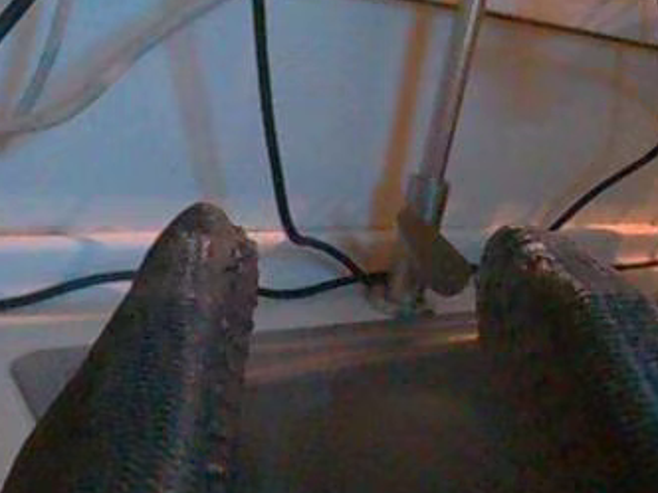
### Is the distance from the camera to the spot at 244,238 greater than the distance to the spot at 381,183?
no

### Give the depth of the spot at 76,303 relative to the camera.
Roughly 44.2 centimeters.

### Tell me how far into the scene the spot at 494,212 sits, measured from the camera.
Close to 63.4 centimeters.

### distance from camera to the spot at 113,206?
45.6 centimeters, roughly.

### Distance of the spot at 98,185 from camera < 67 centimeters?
yes

